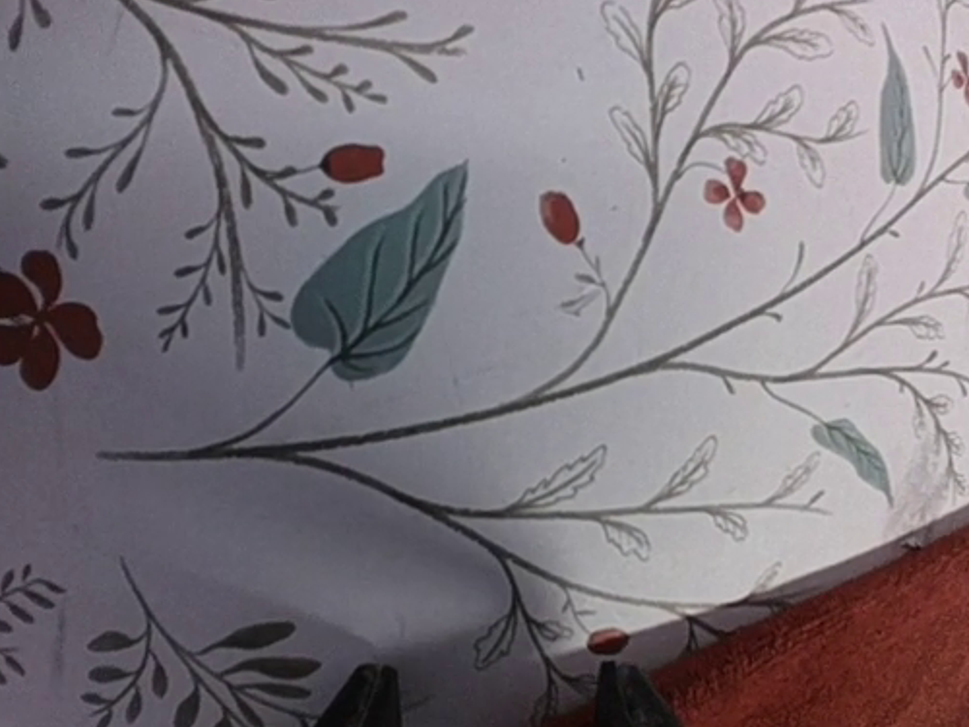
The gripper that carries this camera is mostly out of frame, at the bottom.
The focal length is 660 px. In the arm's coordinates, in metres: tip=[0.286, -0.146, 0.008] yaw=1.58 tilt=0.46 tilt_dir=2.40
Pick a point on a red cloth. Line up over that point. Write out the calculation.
Red cloth: pixel (871, 706)
Going straight down, the gripper lands at: (485, 670)
Error right in the picture ≈ 0.096 m
Error up in the picture ≈ -0.036 m
Picture right, in the arm's axes = (cos(yaw), sin(yaw)) = (cos(1.58), sin(1.58)) = (-0.009, 1.000)
Picture up, in the arm's axes = (-sin(yaw), cos(yaw)) = (-1.000, -0.009)
Move = error right × picture right + error up × picture up = 0.096 × (-0.009, 1.000) + (-0.036) × (-1.000, -0.009) = (0.035, 0.096) m
New position = tip + move = (0.286, -0.146) + (0.035, 0.096) = (0.321, -0.050) m
Length of the move = √(0.035² + 0.096²) = 0.102 m
Lined up before the move (within 0.02 m)? 0.102 ≥ 0.02, so no
